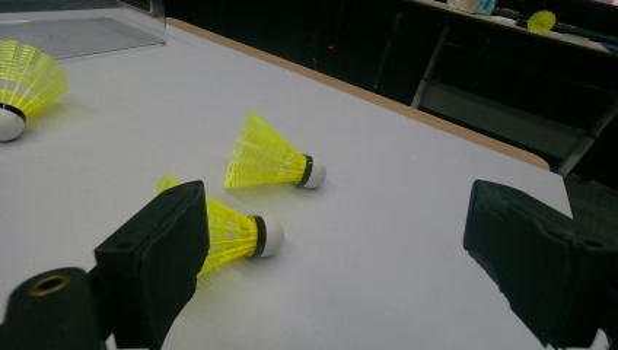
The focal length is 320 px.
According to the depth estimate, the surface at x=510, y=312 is 8 in from the camera.
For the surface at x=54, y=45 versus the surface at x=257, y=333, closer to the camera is the surface at x=257, y=333.
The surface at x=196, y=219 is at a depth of 3 in.
